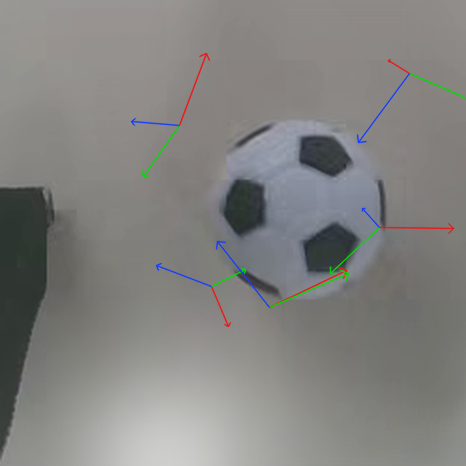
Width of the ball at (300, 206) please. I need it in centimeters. 2.3 cm.
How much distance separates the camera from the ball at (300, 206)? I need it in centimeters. 9.3 cm.
